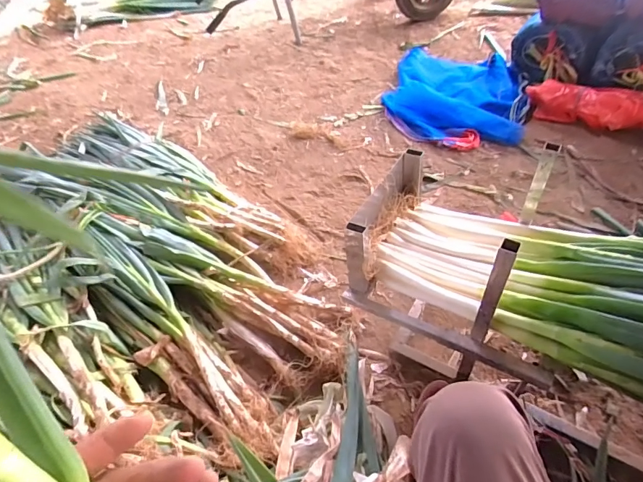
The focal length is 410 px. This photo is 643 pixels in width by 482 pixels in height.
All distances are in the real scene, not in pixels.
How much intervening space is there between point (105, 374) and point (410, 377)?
600 mm

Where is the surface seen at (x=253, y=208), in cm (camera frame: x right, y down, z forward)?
(-18.9, -8.9, 114.0)

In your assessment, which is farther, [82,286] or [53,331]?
[82,286]

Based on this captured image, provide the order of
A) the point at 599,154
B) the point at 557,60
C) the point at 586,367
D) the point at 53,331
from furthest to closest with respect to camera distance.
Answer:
the point at 557,60 > the point at 599,154 > the point at 53,331 > the point at 586,367

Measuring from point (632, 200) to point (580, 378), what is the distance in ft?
1.713

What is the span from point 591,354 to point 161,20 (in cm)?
247.7

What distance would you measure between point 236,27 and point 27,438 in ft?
7.492

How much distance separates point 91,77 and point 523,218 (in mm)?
1922

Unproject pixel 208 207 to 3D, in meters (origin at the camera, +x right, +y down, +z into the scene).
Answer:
(-0.300, -0.089, 1.102)

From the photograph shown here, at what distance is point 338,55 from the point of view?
1.814 metres

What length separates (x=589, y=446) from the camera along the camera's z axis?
0.681 m

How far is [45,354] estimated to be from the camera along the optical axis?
0.793 metres

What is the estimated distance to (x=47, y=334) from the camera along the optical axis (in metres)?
0.811

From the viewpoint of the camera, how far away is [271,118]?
153.8 centimetres

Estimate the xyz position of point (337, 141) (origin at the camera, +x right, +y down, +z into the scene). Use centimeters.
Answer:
(5.5, -33.6, 139.7)

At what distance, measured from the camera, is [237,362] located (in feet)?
2.884

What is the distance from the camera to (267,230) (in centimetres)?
105.0

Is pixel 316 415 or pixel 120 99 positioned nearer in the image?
pixel 316 415

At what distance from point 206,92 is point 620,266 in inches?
62.24

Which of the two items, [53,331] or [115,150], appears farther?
[115,150]

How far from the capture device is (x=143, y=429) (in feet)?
0.750

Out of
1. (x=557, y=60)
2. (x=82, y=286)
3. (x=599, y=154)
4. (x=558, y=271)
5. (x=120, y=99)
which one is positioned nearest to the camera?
(x=558, y=271)

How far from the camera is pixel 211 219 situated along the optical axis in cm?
107.9
